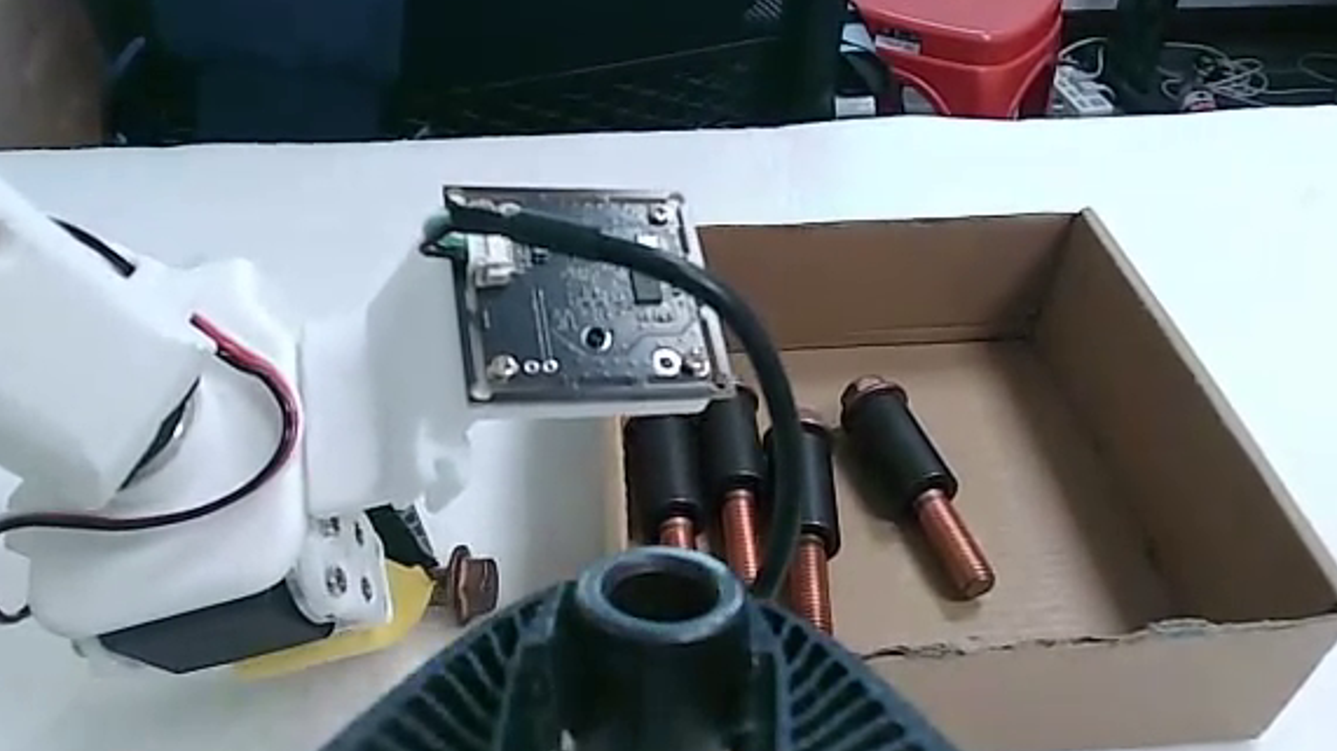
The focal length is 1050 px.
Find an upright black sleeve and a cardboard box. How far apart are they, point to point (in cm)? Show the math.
Upright black sleeve: at (659, 742), depth ~ 12.0 cm
Cardboard box: at (1139, 672), depth ~ 22.0 cm
Gap in the image plane ~ 9.7 cm
Depth gap = 22.0 - 12.0 = 10.0 cm
Straight-line distance = sqrt(gap in the image plane**2 + depth gap**2) = sqrt(9.7**2 + 10.0**2) = 13.9 cm
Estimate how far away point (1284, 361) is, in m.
0.348
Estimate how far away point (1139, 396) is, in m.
0.287
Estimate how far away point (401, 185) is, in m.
0.421
